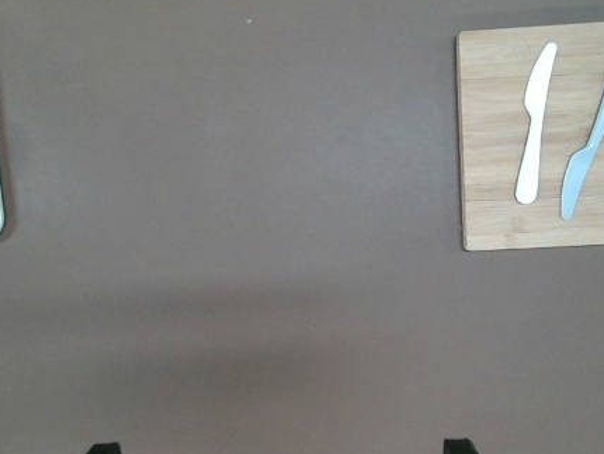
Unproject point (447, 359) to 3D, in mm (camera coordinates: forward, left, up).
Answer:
(615, -168, -152)

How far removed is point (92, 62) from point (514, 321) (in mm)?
565

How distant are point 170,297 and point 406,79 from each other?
366 mm

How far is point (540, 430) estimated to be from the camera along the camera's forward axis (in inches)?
24.01

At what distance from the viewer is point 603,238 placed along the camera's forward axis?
586 mm

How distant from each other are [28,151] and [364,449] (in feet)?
1.721

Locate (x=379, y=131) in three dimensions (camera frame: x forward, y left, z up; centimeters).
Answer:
(61.1, -8.8, 10.6)

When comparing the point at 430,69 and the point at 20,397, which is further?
the point at 20,397

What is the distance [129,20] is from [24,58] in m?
0.131

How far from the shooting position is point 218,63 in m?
0.622

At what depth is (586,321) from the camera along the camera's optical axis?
0.601 metres

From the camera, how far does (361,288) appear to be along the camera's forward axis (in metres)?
0.619

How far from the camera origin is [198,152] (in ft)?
2.059

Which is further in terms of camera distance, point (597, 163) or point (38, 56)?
point (38, 56)

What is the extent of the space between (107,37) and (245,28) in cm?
15.8

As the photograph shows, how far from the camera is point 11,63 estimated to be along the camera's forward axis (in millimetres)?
640

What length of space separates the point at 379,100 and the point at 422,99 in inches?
1.84

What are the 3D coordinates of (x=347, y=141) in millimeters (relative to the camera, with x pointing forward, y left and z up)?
(614, -52, 96)

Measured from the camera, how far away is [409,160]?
2.001 ft

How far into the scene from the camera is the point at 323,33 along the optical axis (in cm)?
61.2

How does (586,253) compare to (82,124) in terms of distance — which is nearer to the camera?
(586,253)
